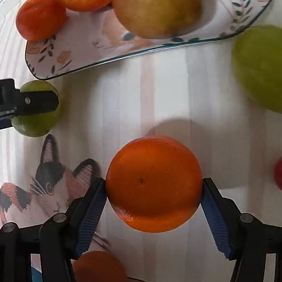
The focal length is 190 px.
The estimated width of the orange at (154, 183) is 5.4 cm.
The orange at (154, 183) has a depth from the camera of 9.0 cm.
